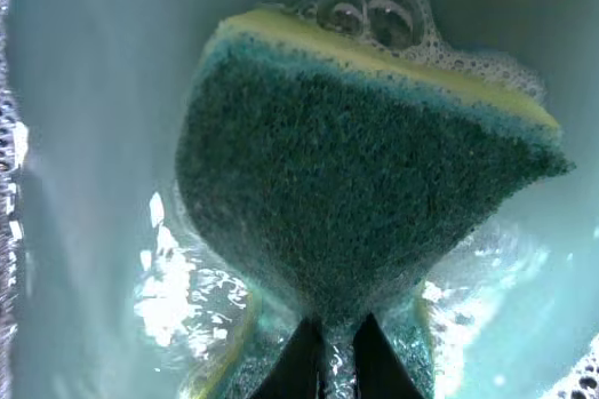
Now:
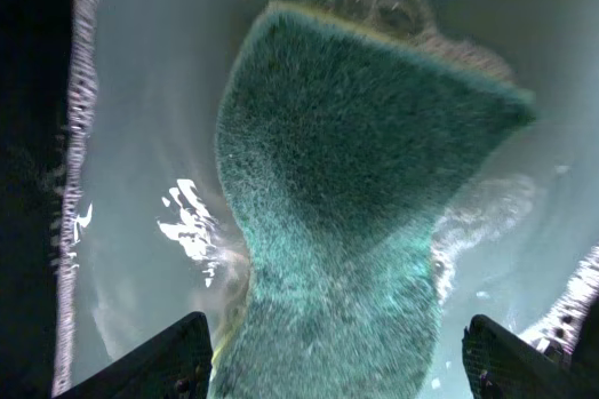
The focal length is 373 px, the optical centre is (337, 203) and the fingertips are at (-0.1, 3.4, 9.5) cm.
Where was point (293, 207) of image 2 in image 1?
[270, 266]
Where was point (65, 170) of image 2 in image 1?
out of view
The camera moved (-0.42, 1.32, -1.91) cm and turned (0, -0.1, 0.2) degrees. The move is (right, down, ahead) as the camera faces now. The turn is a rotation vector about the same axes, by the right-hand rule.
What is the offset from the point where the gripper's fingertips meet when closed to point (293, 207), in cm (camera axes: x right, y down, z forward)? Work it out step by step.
In image 1: (270, 266)
Lens distortion: small
Corrected for the turn = (270, 266) rotated by (0, 0.1, -0.2) degrees = (271, 266)
Disparity in y = 266 - 207 = 59 px
Pixels from centre = 266 - 203 = 63 px
Depth = (focal length * move down - pixels from centre * move ahead) / disparity = (373 * 1.32 - 63 * (-1.91)) / 59 = (492.36 - (-120.33)) / 59 = 612.69 / 59 = 10.4 cm
Right of the camera = (x - centre x) * depth / focal length = (293 - 337) * 10.4 / 373 = -1.2 cm
Down from the camera = (y - centre y) * depth / focal length = (207 - 203) * 10.4 / 373 = 0.1 cm
From the fingertips = (right, down, depth) - fingertips = (-1.2, 0.1, 10.4) - (-0.1, 3.4, 9.5) = (-1.1, -3.3, 0.9) cm
Would closing now pinch that exact spot? no
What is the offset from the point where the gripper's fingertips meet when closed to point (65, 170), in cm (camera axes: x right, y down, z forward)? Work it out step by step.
In image 1: out of view, so can't triangulate
Estimated depth ≈ 10.7 cm
Right of the camera = (x - centre x) * depth / focal length = (65 - 337) * 10.7 / 373 = -7.8 cm
Down from the camera = (y - centre y) * depth / focal length = (170 - 203) * 10.7 / 373 = -0.9 cm
From the fingertips = (right, down, depth) - fingertips = (-7.8, -0.9, 10.7) - (-0.1, 3.4, 9.5) = (-7.7, -4.3, 1.2) cm
Would closing now pinch that exact spot? no
